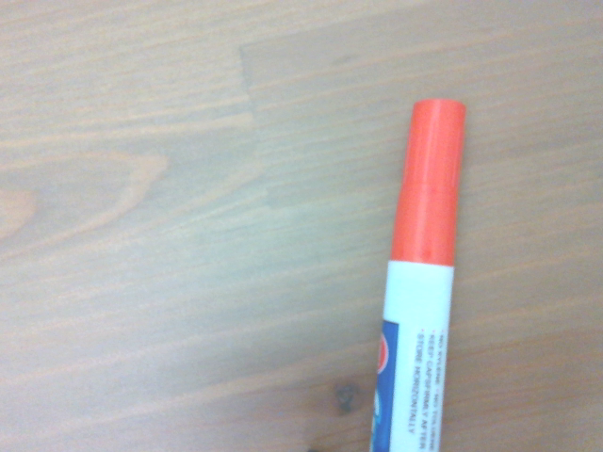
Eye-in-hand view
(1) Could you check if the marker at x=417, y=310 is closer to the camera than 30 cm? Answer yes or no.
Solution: yes
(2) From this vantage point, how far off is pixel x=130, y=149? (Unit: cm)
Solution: 15.2 cm
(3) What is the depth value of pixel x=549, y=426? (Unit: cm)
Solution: 14.3 cm
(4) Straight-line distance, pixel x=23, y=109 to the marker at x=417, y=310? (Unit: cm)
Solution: 11.5 cm
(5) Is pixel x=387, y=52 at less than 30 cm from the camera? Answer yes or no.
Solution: yes
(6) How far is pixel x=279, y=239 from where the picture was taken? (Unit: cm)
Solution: 14.9 cm
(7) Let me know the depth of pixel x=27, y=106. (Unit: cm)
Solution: 15.4 cm
